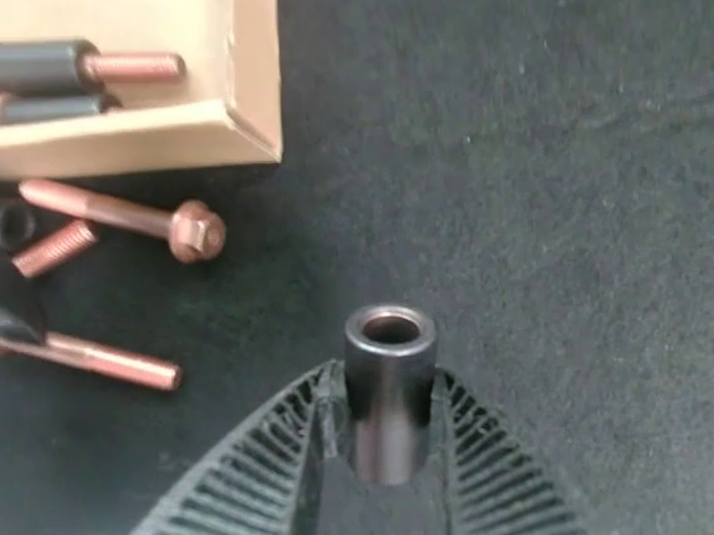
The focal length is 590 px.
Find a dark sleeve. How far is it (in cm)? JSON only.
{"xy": [389, 352], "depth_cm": 11.8}
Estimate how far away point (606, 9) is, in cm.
19.7
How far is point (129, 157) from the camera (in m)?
0.192
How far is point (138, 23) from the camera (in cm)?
21.6
